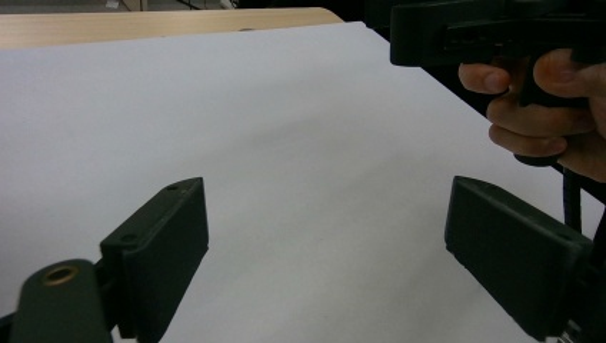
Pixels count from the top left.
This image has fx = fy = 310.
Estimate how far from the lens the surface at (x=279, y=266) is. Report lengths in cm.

About 23.9 centimeters.

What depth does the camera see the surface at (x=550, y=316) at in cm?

About 6.8 centimeters.

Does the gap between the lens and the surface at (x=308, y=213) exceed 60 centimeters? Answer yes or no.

No.

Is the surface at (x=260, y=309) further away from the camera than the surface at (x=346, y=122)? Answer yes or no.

No.

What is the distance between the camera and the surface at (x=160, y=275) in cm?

About 6.5 centimeters.

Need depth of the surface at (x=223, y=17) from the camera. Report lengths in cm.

About 50.4 centimeters.

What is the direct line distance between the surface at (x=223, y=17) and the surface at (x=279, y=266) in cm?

About 43.3 centimeters.

